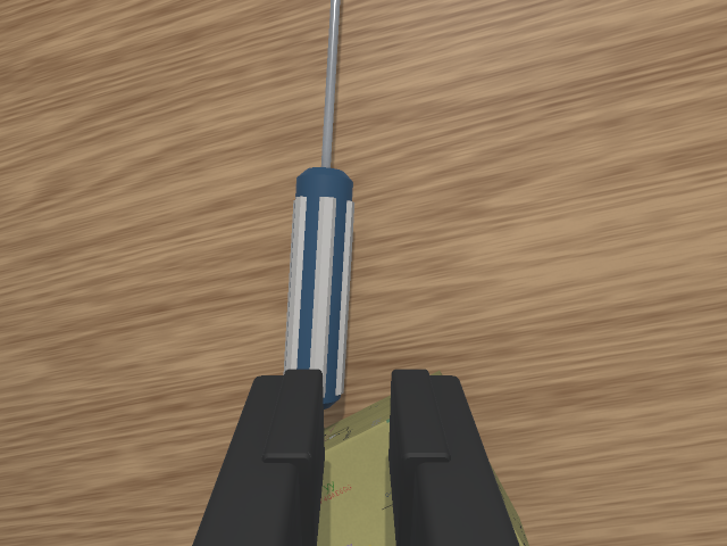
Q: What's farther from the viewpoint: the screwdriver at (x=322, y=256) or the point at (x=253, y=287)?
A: The point at (x=253, y=287)
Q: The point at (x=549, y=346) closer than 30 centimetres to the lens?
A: Yes
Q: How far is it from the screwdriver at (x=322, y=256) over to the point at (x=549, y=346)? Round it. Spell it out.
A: Eight centimetres
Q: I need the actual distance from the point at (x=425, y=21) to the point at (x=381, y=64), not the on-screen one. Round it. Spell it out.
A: Two centimetres
